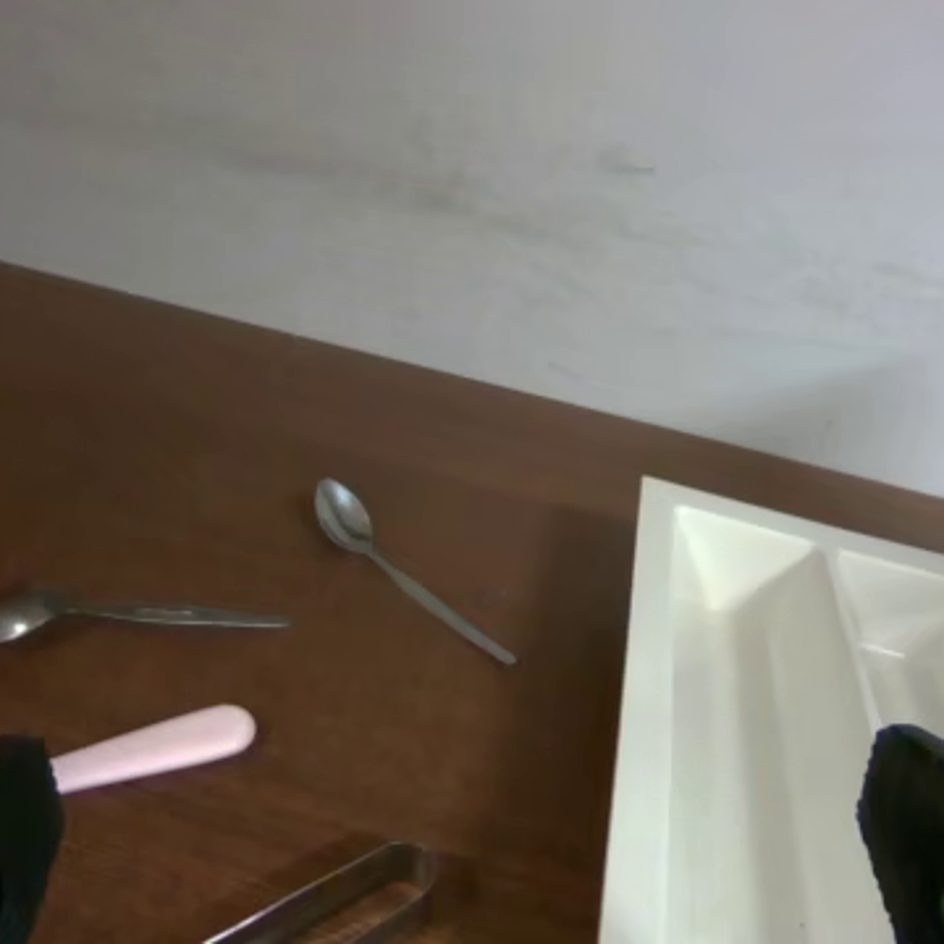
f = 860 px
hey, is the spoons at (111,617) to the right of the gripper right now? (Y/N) N.
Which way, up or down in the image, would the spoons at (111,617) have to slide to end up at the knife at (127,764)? down
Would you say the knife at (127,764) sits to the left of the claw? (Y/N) Y.
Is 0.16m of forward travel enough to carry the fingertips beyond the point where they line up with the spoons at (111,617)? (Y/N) N.
